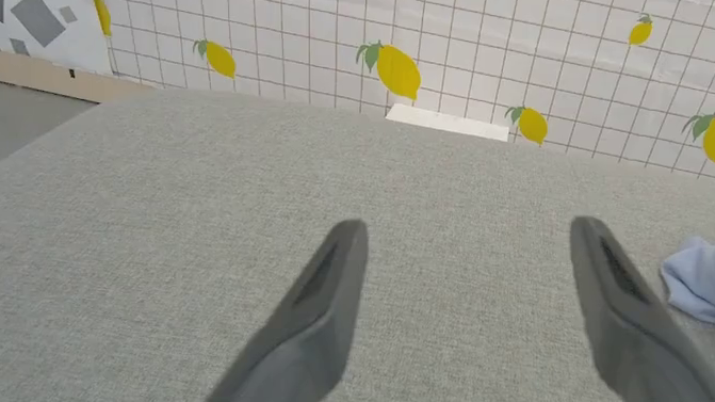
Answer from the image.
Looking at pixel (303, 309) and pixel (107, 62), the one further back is pixel (107, 62).
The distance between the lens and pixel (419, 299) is 25.7cm.
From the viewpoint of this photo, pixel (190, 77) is 106.5cm away.
